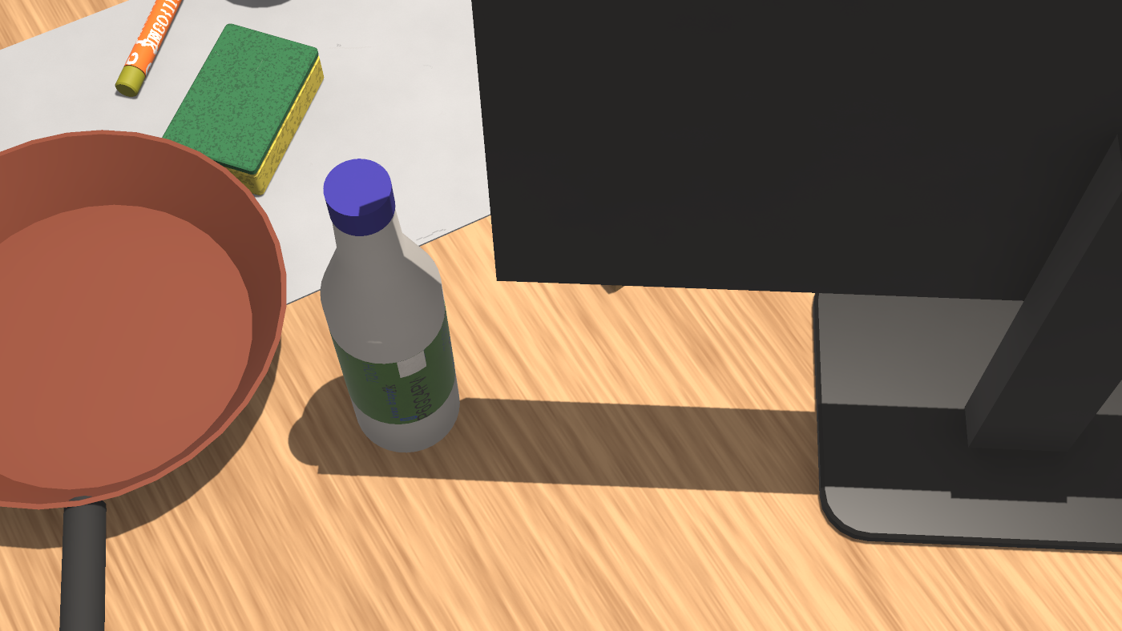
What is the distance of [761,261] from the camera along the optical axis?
72.4 cm

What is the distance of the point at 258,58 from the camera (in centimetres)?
94.5

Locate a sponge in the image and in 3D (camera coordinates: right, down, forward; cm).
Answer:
(248, 102), at (-19.2, -13.1, 92.9)

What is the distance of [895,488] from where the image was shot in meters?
0.83

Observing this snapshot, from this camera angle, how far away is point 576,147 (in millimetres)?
646

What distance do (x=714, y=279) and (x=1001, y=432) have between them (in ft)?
0.66

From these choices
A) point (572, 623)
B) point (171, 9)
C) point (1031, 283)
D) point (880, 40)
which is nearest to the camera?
point (880, 40)

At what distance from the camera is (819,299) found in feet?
2.91

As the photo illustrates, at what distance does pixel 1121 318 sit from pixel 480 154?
40.8cm

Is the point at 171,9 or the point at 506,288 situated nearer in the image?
the point at 506,288

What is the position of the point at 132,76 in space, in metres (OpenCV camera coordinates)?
(-0.272, -0.152, 0.959)

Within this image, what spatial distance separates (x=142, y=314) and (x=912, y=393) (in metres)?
0.45

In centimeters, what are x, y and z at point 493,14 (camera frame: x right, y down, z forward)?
(-2.5, -11.4, 56.9)

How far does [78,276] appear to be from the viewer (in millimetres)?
903

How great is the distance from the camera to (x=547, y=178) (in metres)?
0.67

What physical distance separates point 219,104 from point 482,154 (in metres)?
0.16

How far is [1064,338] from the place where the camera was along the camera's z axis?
28.45 inches

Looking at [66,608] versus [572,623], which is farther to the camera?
[572,623]
